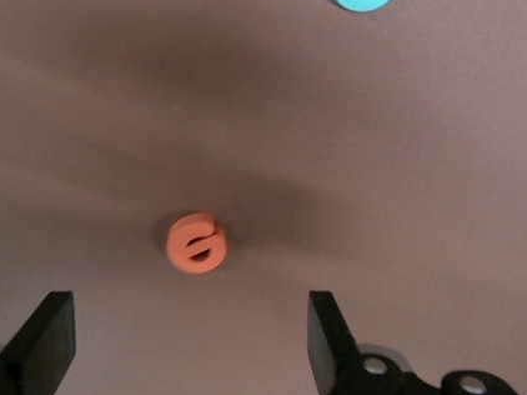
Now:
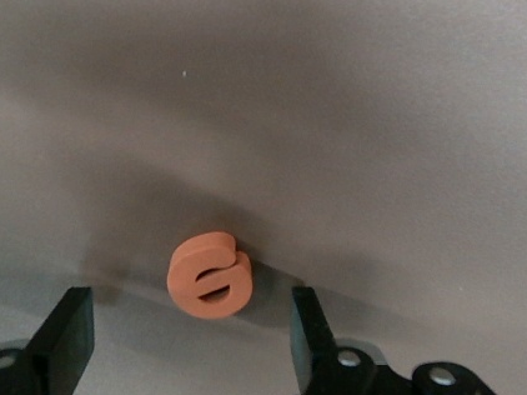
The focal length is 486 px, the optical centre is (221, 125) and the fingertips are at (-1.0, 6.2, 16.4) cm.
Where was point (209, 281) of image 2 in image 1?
[196, 246]
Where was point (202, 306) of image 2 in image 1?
[192, 264]
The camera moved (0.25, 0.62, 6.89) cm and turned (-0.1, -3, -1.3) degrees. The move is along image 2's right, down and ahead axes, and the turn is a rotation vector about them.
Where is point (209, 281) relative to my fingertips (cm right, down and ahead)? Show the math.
Match in image 1: (196, 246)
Lens distortion: small
Corrected for the turn = (196, 246) rotated by (0.1, 3, 1.3) degrees = (219, 245)
Disparity in y = 245 - 281 = -36 px
Pixels from centre = 245 - 125 = 120 px
Depth = (focal length · move down - pixels from centre · move ahead) / disparity = (486 · 0.62 - 120 · 6.89) / (-36) = (301.32 - 826.8) / (-36) = -525.48 / (-36) = 14.6 cm
Right of the camera = (x - centre x) · depth / focal length = (209 - 221) · 14.6 / 486 = -0.4 cm
Down from the camera = (y - centre y) · depth / focal length = (281 - 125) · 14.6 / 486 = 4.7 cm
From the fingertips = (right, down, depth) - fingertips = (-0.4, 4.7, 14.6) - (-1.0, 6.2, 16.4) = (0.6, -1.5, -1.8) cm
If I closed now, would that point be between the fingertips? maybe
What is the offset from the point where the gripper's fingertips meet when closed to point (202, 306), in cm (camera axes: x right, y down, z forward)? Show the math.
Match in image 1: (192, 264)
Lens distortion: small
Corrected for the turn = (192, 264) rotated by (0.1, 3, 1.3) degrees = (214, 262)
Disparity in y = 262 - 306 = -44 px
Pixels from centre = 262 - 125 = 137 px
Depth = (focal length · move down - pixels from centre · move ahead) / disparity = (486 · 0.62 - 137 · 6.89) / (-44) = (301.32 - 943.93) / (-44) = -642.61 / (-44) = 14.6 cm
Right of the camera = (x - centre x) · depth / focal length = (202 - 221) · 14.6 / 486 = -0.6 cm
Down from the camera = (y - centre y) · depth / focal length = (306 - 125) · 14.6 / 486 = 5.4 cm
From the fingertips = (right, down, depth) - fingertips = (-0.6, 5.4, 14.6) - (-1.0, 6.2, 16.4) = (0.4, -0.8, -1.8) cm
If I closed now, would that point be between the fingertips? yes
